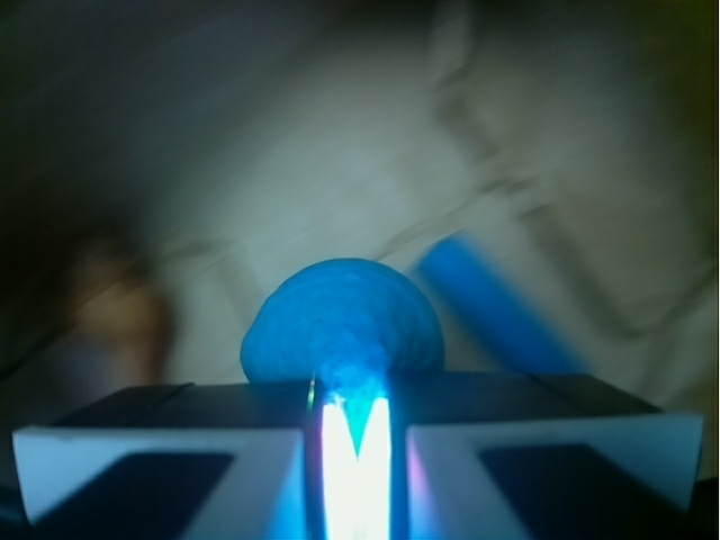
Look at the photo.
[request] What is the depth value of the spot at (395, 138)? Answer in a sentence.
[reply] The spot at (395, 138) sits about 14.3 cm away.
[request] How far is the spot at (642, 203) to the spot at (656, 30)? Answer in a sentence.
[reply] It's about 7.7 cm.
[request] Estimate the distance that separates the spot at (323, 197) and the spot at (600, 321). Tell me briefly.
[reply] Close to 11.5 cm.
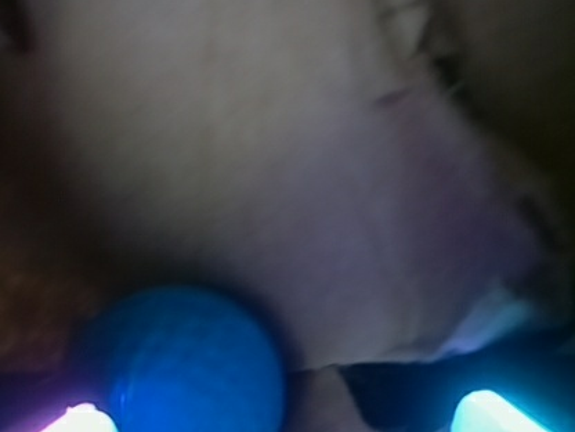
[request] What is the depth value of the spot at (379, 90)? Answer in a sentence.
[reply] The spot at (379, 90) sits about 6.9 cm away.
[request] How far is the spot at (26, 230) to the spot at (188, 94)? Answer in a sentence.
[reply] It's about 4.7 cm.
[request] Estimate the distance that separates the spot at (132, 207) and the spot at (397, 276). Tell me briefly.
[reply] Close to 5.2 cm.
